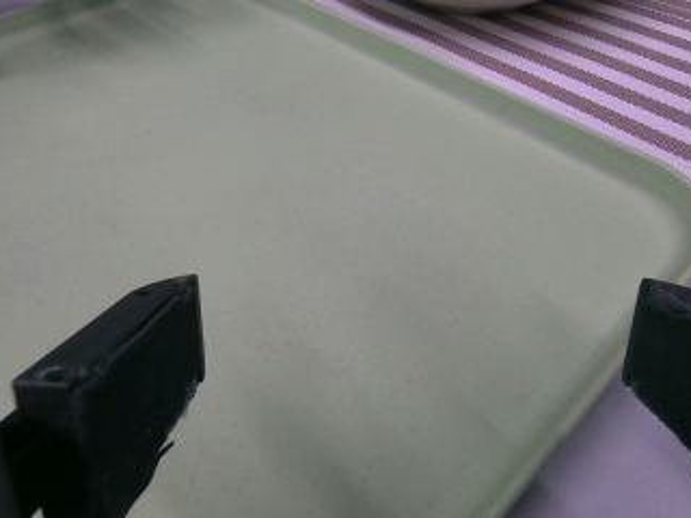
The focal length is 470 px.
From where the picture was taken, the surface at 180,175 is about 20 cm away.
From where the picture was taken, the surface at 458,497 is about 12 cm away.
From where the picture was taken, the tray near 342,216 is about 18 cm away.
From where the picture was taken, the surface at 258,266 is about 17 cm away.
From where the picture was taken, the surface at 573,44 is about 26 cm away.
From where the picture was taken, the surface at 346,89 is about 24 cm away.
